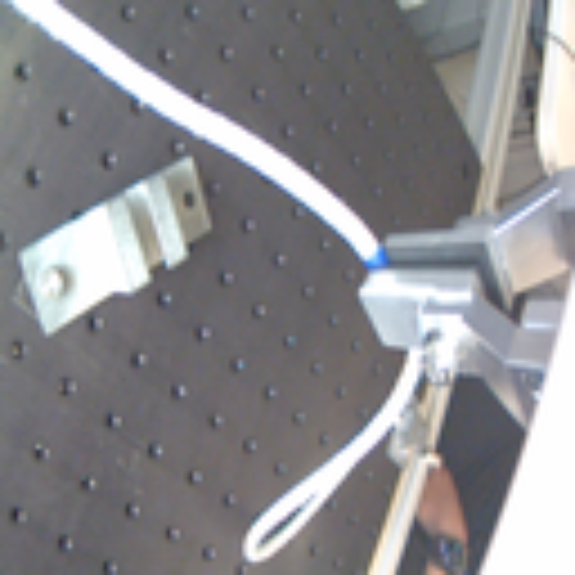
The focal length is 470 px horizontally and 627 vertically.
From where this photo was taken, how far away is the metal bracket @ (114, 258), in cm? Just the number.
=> 18.7
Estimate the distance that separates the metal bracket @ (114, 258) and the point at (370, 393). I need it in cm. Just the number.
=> 19.0
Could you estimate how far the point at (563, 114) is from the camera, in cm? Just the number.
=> 51.6
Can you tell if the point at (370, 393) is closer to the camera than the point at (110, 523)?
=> no
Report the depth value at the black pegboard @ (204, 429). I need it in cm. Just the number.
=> 23.6
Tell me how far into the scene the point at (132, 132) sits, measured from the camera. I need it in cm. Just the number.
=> 21.0
